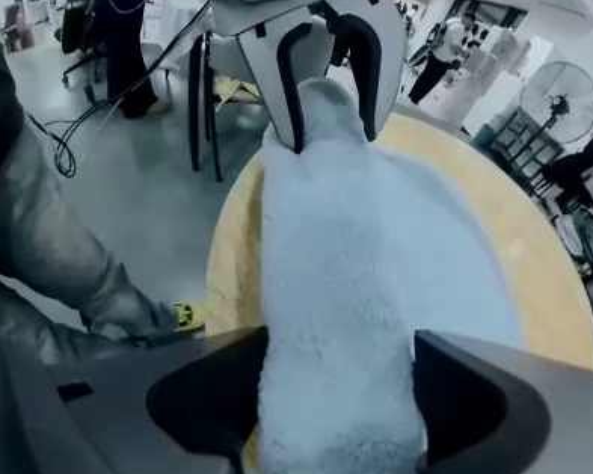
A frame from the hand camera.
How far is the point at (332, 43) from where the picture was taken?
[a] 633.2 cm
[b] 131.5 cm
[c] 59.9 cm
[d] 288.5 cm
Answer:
c
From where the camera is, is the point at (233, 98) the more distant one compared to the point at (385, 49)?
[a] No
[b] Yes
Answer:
b
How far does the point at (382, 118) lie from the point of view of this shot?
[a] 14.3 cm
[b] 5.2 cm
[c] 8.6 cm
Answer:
a
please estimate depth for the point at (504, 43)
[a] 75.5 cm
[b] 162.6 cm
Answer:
b
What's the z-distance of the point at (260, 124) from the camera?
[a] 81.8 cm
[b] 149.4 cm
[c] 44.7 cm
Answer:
b
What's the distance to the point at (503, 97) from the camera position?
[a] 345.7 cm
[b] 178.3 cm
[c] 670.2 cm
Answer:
b
